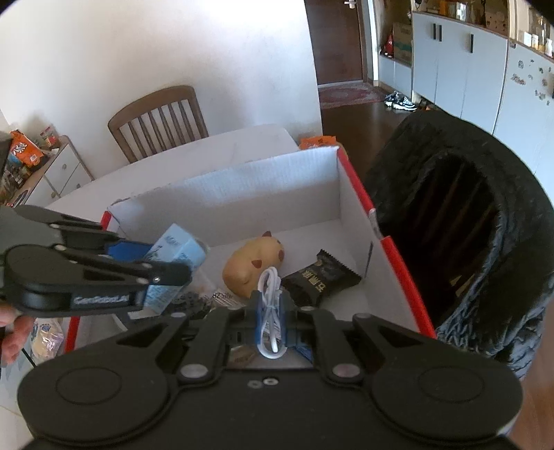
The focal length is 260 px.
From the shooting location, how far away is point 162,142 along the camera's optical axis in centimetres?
114.1

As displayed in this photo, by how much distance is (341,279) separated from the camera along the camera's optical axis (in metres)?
0.247

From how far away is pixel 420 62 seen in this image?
5.073 ft

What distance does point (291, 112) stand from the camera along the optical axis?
3.886 ft

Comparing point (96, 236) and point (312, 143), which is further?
point (312, 143)

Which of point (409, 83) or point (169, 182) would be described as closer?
point (169, 182)

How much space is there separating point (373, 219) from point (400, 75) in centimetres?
262.6

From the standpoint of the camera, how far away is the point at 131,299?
0.422 feet

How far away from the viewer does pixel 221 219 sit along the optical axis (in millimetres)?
307

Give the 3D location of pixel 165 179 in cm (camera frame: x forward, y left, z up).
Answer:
(47.6, 21.1, 11.4)

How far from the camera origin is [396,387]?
0.046 metres

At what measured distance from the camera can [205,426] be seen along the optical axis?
3.9 centimetres

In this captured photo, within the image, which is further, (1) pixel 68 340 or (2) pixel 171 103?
(2) pixel 171 103

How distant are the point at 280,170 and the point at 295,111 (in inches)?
42.66

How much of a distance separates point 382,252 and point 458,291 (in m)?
0.527

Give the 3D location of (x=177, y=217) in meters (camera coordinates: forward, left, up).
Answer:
(0.294, 0.113, 0.023)

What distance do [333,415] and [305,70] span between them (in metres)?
1.287
